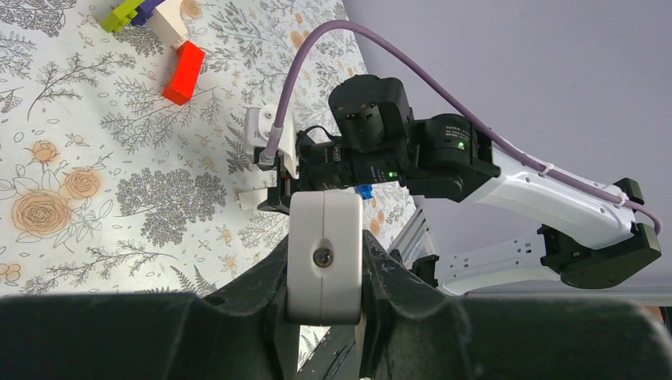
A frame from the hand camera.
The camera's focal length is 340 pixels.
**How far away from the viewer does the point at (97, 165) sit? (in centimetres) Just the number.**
33.5

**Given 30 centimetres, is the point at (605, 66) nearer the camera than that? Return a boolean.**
false

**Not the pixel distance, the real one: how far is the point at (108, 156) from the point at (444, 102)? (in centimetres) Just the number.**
70.3

